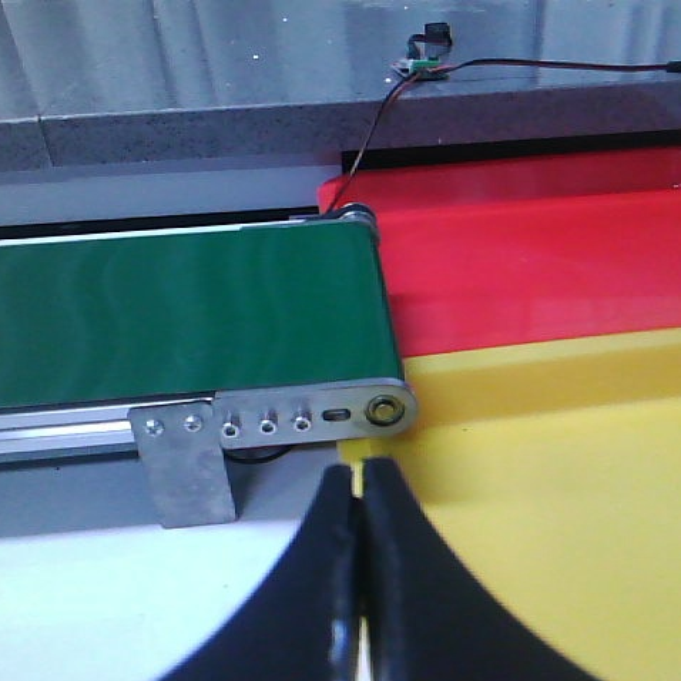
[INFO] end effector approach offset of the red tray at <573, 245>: 406 mm
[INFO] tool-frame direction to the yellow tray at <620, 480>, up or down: Down
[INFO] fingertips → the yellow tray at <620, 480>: 238 mm
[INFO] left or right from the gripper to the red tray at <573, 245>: Right
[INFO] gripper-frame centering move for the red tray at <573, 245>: 154 mm right, 55 mm down
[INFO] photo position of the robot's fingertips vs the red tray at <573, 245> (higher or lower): Lower
